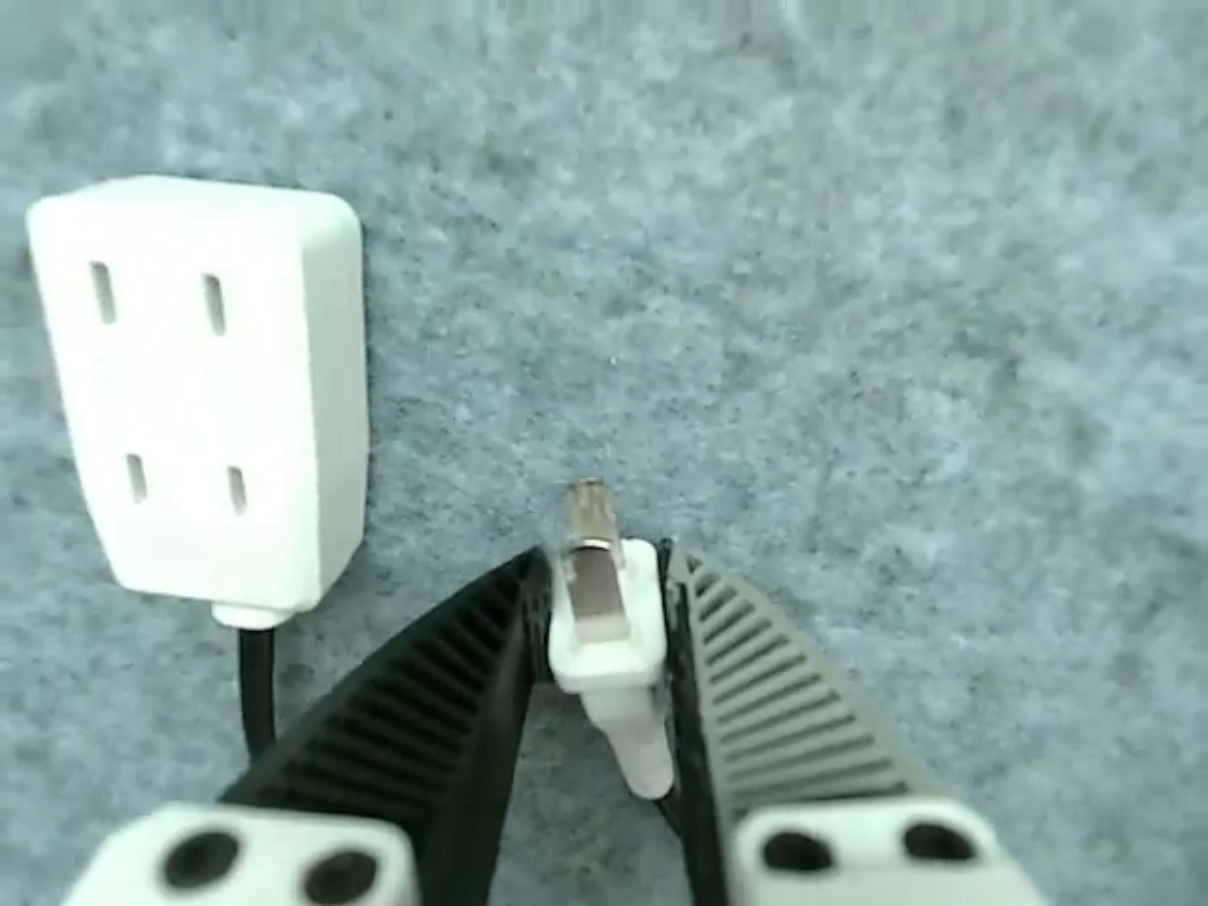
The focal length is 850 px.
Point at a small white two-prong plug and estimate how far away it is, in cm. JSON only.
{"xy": [604, 635], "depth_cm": 11.2}
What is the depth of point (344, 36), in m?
0.095
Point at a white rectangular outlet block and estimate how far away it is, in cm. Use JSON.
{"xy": [199, 389], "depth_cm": 9.5}
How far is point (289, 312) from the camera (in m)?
0.092
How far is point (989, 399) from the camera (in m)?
0.111
